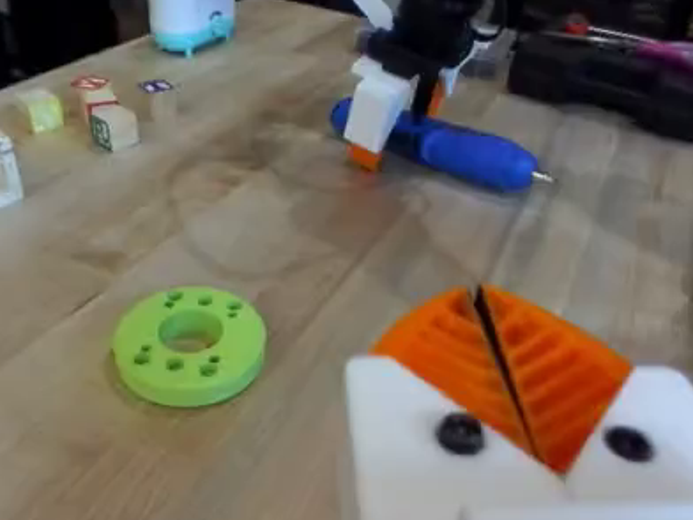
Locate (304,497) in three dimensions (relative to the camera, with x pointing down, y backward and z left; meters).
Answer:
(0.118, -0.317, 0.021)

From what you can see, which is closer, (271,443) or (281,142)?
(271,443)

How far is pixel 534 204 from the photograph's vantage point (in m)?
0.583

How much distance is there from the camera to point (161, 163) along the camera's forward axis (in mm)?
575

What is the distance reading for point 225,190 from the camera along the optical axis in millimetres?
549

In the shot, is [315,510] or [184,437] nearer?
[315,510]

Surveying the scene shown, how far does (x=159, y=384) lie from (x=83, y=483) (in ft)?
0.201

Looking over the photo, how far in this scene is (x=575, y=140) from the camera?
0.704 meters

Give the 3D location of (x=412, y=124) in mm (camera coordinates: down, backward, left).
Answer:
(-125, -603, -61)

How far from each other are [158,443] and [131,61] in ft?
1.869

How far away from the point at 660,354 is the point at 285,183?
1.059 ft

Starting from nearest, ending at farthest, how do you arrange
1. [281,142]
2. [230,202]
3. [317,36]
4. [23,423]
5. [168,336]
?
[23,423] → [168,336] → [230,202] → [281,142] → [317,36]

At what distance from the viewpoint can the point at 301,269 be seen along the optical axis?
0.469 meters

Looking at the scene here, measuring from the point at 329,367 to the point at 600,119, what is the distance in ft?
1.737

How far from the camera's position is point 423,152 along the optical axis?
1.969 feet

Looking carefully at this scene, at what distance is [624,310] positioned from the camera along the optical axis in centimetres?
47.1

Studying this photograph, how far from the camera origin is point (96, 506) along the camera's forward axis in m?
0.301

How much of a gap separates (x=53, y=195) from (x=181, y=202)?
103 millimetres

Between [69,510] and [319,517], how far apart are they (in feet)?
0.390

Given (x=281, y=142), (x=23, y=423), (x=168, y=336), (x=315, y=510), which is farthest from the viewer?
(x=281, y=142)

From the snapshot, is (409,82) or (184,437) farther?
(409,82)

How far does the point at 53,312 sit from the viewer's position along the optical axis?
40.5cm

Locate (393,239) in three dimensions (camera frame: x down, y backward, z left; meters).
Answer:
(-0.016, -0.514, -0.037)
